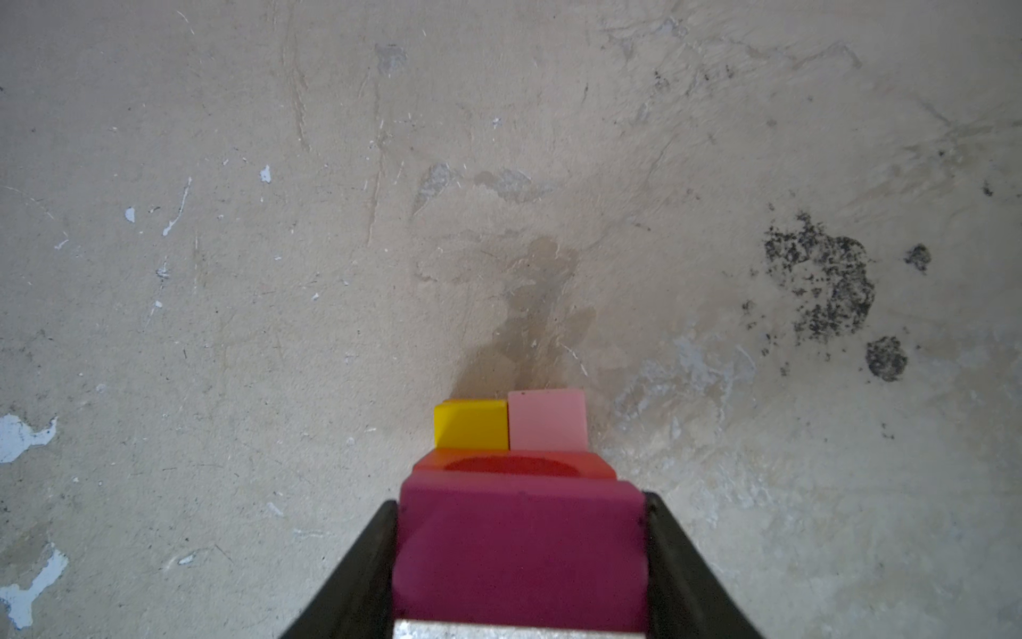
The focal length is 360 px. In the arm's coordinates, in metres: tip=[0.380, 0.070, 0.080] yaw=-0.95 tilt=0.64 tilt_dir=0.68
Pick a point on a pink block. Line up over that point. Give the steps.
Pink block: pixel (547, 421)
Where the gripper would land: (513, 464)
Error right in the picture ≈ 0.014 m
Error up in the picture ≈ 0.021 m
Picture right, in the arm's axes = (cos(yaw), sin(yaw)) = (cos(-0.95), sin(-0.95)) = (0.582, -0.813)
Picture up, in the arm's axes = (-sin(yaw), cos(yaw)) = (0.813, 0.582)
Move = error right × picture right + error up × picture up = 0.014 × (0.582, -0.813) + 0.021 × (0.813, 0.582) = (0.025, 0.001) m
Goal = tip + move = (0.380, 0.070) + (0.025, 0.001) = (0.405, 0.071) m
Distance to move = √(0.025² + 0.001²) = 0.025 m
Lined up already (within 0.02 m)? 0.025 ≥ 0.02, so no
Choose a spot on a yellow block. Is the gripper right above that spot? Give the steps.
Yellow block: pixel (470, 426)
Where the gripper would land: (513, 464)
Error right in the picture ≈ -0.015 m
Error up in the picture ≈ 0.018 m
Picture right, in the arm's axes = (cos(yaw), sin(yaw)) = (cos(-0.95), sin(-0.95)) = (0.582, -0.813)
Picture up, in the arm's axes = (-sin(yaw), cos(yaw)) = (0.813, 0.582)
Move = error right × picture right + error up × picture up = -0.015 × (0.582, -0.813) + 0.018 × (0.813, 0.582) = (0.006, 0.023) m
Goal = tip + move = (0.380, 0.070) + (0.006, 0.023) = (0.386, 0.093) m
Distance to move = √(0.006² + 0.023²) = 0.024 m
Lined up (within 0.02 m)? 0.024 ≥ 0.02, so no
